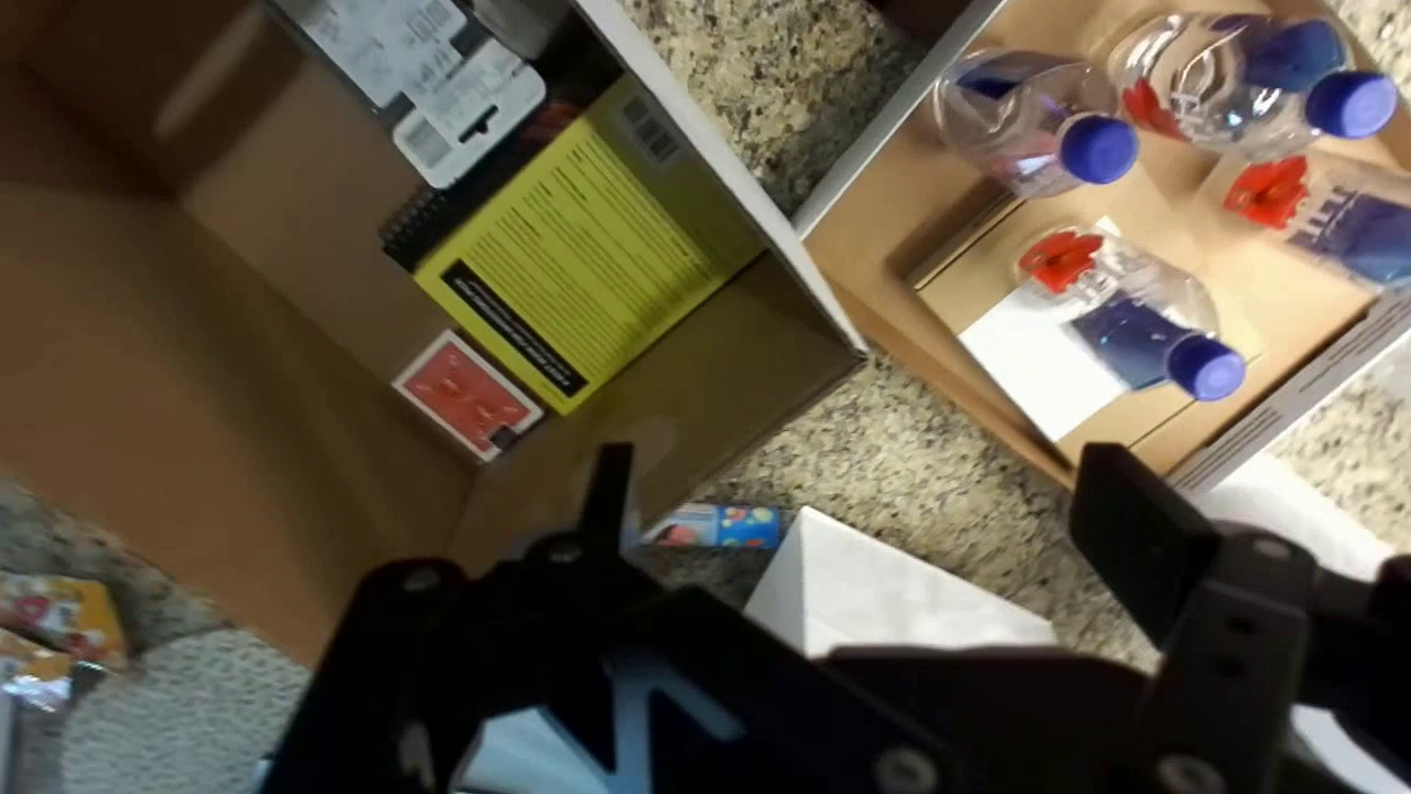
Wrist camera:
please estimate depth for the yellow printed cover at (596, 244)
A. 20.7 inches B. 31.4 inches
A
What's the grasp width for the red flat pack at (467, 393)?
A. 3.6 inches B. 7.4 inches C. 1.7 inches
A
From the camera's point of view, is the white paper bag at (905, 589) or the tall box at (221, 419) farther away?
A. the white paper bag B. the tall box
A
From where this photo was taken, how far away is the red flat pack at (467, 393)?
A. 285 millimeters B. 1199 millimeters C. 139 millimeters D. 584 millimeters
D
